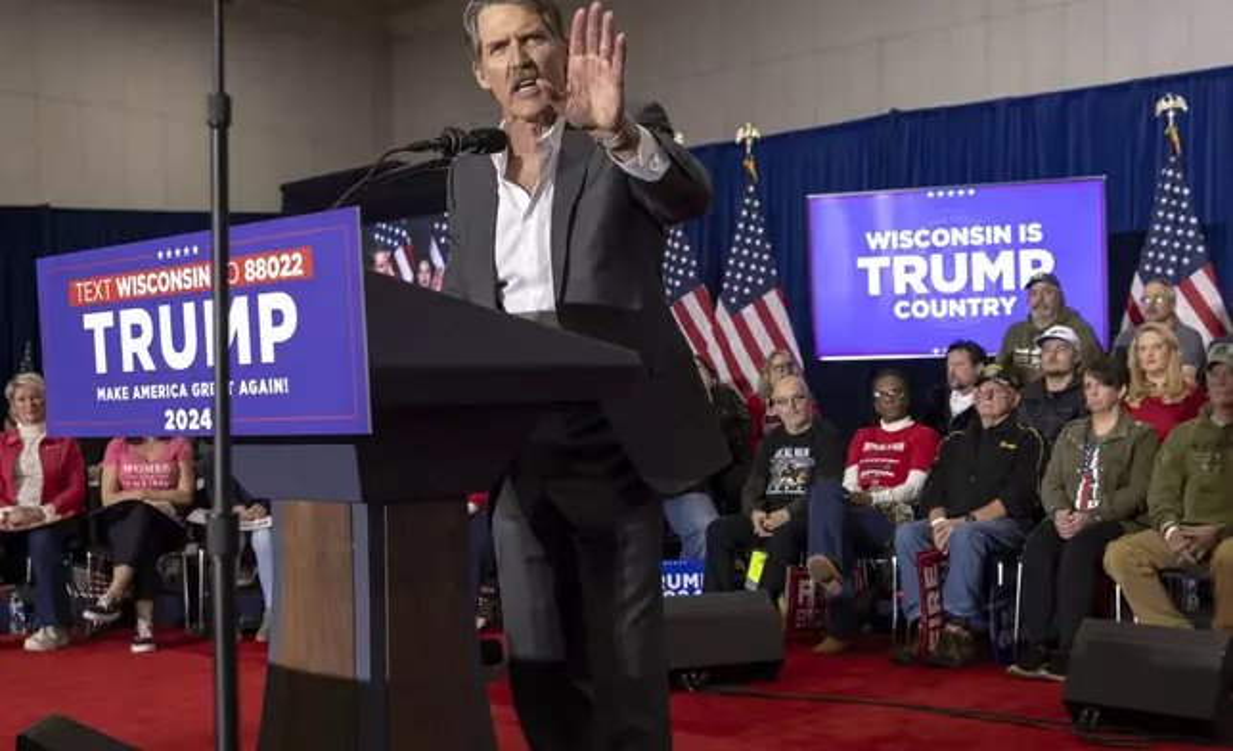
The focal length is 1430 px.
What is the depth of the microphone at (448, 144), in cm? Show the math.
Opposite edges: (401, 147), (506, 147)
Actual span across the line of sight ≈ 13.8 cm
Apparent span = 506 - 401 = 105 px
Distance = focal length × actual span / apparent span = 1430 × 13.8 / 105 = 187.9 cm
